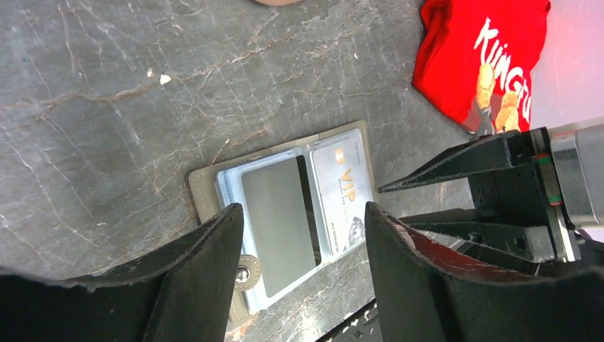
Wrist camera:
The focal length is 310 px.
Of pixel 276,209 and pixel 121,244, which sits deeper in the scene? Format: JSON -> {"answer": "pixel 276,209"}
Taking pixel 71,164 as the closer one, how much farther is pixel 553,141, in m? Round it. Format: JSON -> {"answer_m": 0.03}
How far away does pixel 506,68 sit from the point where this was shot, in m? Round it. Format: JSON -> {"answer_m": 0.47}
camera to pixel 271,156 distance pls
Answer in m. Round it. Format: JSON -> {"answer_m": 0.20}
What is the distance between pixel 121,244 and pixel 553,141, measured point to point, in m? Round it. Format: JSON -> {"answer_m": 0.25}
